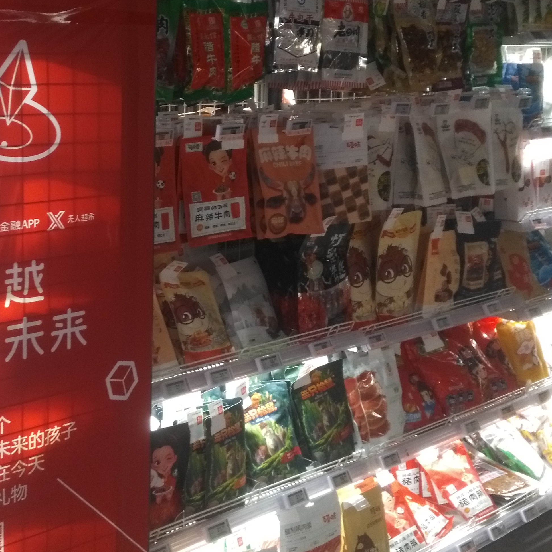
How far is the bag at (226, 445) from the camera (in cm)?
215.8
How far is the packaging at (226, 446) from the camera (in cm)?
215.8
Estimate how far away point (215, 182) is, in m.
2.040
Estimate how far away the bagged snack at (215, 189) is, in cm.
205.8
